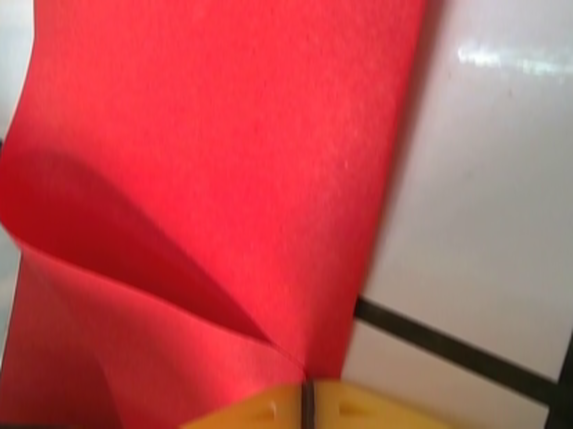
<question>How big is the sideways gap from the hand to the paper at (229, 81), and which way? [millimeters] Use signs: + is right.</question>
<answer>-13</answer>
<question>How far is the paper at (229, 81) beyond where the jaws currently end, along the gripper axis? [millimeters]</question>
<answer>19</answer>
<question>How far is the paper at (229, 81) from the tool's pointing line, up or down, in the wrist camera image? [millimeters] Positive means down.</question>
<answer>-52</answer>
